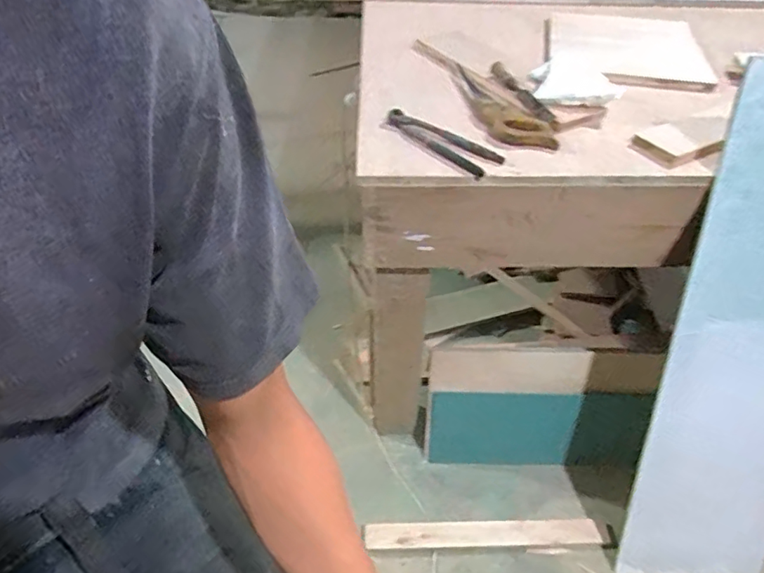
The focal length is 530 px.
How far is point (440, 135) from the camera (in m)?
0.888
